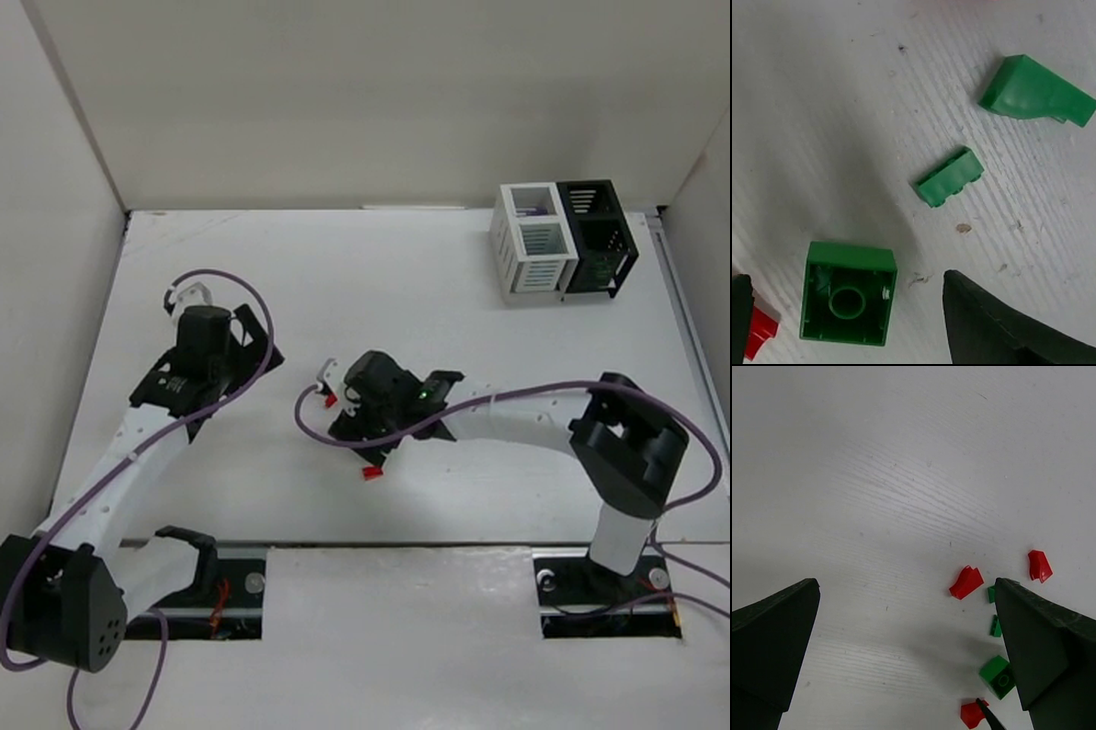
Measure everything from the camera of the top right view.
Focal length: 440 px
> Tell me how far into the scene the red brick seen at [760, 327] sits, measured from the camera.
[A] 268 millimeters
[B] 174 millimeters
B
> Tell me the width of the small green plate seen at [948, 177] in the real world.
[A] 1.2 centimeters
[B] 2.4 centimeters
A
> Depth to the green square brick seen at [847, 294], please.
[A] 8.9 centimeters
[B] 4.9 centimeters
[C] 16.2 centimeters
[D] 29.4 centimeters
C
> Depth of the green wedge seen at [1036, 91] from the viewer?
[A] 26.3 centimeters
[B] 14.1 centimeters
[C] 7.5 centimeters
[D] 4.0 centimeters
B
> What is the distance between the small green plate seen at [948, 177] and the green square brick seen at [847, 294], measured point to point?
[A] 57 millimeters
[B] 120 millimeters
A
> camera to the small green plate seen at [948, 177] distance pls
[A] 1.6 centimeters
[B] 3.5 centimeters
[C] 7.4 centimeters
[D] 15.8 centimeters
D
